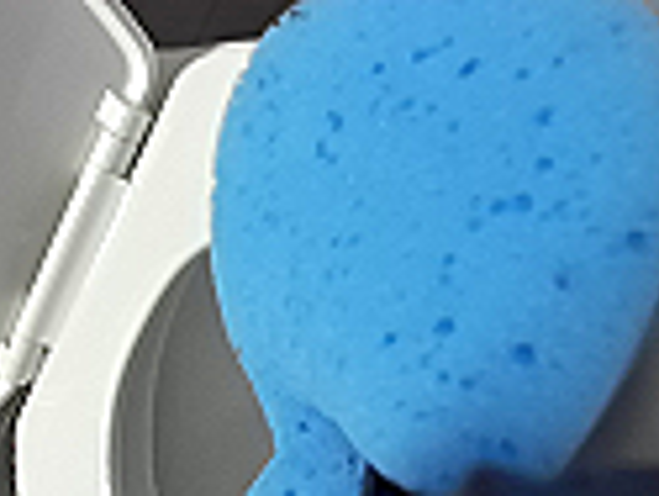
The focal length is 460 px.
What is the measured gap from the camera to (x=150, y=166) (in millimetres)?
272

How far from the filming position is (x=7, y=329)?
31.2 cm

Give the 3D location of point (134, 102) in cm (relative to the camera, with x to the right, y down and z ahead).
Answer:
(-11.3, -8.4, 27.1)

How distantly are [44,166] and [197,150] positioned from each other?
99 millimetres

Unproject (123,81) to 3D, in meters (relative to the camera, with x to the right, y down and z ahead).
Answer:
(-0.119, -0.096, 0.270)

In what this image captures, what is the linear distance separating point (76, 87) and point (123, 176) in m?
0.05

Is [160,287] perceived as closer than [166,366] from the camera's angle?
Yes

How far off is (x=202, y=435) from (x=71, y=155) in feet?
0.70

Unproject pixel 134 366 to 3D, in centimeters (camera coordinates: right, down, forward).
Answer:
(-12.2, 7.4, 29.0)

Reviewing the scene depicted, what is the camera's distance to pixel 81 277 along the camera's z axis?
0.952 ft

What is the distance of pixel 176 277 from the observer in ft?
0.86

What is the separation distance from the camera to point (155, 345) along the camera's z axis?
31.3 cm

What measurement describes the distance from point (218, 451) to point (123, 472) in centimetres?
7.5

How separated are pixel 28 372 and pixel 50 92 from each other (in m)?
0.18

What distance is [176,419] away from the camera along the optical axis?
1.113 ft

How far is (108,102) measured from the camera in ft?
0.89

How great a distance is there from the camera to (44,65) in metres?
0.25

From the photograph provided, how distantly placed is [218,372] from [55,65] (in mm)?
232

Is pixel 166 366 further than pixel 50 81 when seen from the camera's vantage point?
Yes

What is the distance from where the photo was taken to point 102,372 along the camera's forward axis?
0.28m
